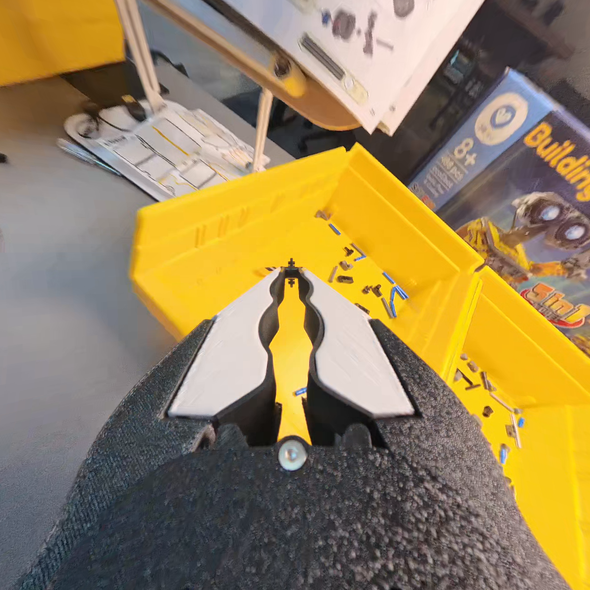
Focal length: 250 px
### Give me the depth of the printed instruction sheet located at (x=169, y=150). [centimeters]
The camera is 29.6 cm from the printed instruction sheet located at (x=169, y=150).

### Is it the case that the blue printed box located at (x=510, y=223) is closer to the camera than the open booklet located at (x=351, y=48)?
no

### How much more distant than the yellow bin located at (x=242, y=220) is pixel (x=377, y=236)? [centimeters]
I'd say 12.0 cm.

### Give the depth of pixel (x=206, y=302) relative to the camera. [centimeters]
Depth: 23.8 cm.

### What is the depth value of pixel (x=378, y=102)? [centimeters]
Maybe 16.4 cm.

